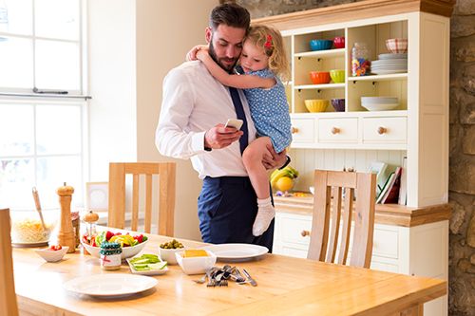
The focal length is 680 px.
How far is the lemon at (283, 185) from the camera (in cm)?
463.3
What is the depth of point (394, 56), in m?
4.082
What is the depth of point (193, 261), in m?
2.051
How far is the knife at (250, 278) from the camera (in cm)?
197.6
